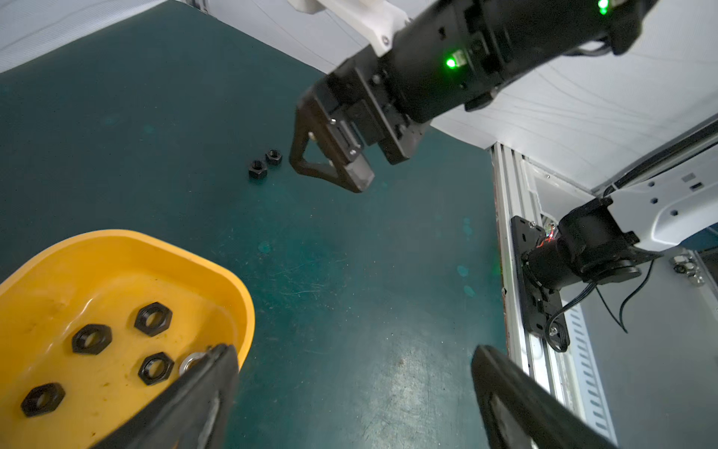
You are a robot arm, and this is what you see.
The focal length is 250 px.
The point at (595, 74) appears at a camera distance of 44.5 cm.
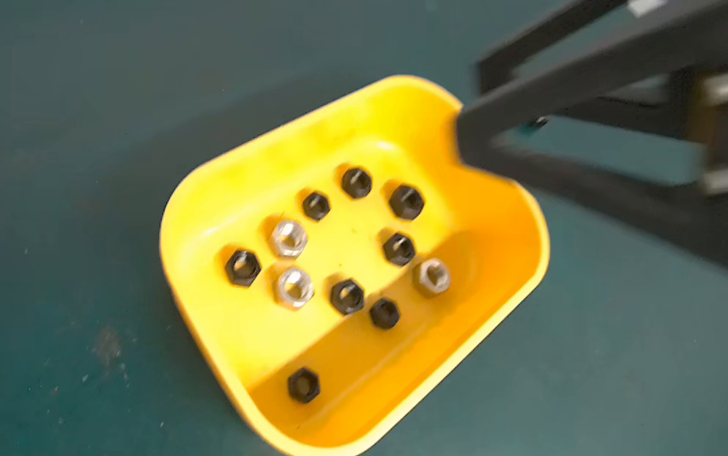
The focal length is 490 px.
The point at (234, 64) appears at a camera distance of 37.9 cm.
